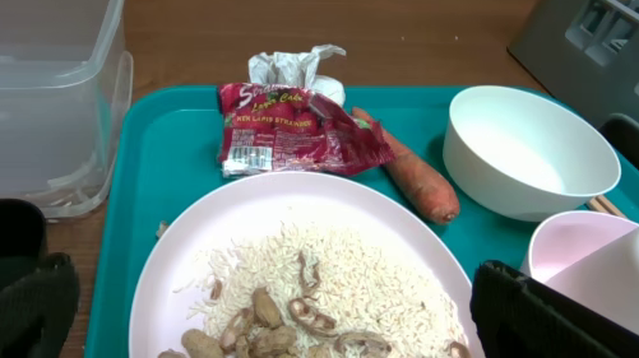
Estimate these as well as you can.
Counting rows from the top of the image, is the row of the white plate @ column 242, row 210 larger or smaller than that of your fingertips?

smaller

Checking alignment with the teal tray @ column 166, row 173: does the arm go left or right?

left

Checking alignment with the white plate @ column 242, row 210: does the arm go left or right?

left

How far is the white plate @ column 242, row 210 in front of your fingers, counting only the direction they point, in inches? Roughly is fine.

~6 inches

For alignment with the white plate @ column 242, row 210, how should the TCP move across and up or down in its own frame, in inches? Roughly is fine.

left 1 inch, then down 4 inches

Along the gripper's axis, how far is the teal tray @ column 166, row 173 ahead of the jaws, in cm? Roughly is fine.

~18 centimetres

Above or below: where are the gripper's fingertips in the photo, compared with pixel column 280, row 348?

above

